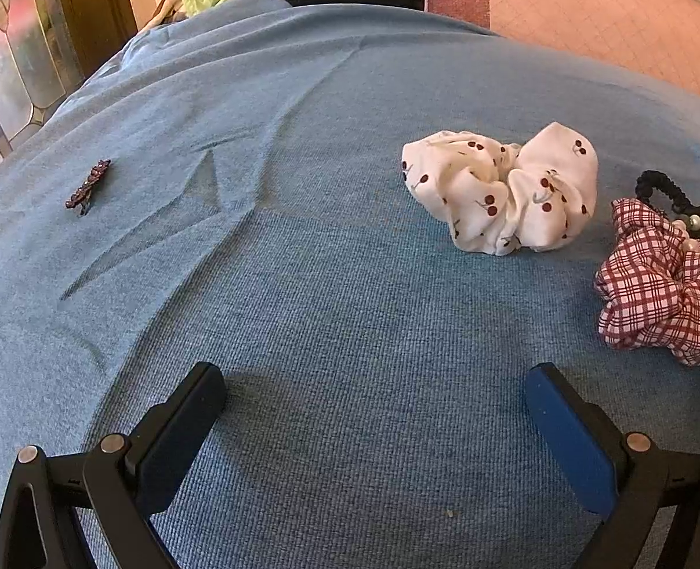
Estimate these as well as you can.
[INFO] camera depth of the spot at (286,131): 216 mm
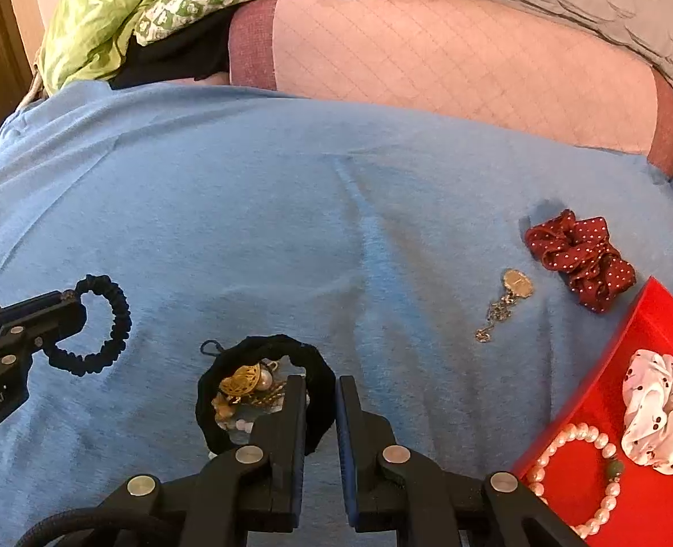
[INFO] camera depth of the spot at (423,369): 188 mm
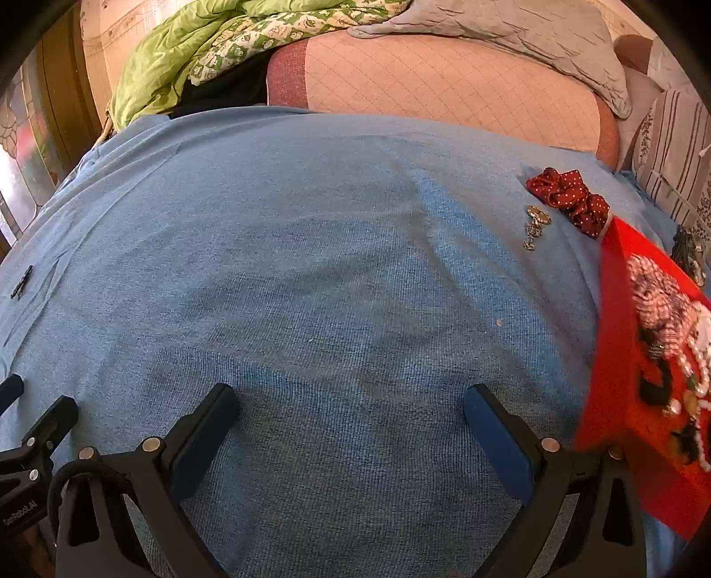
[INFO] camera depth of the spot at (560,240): 175 mm
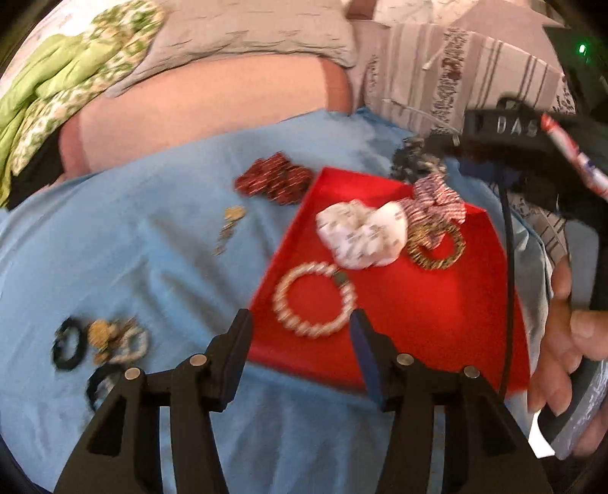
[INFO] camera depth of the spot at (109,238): 223 mm
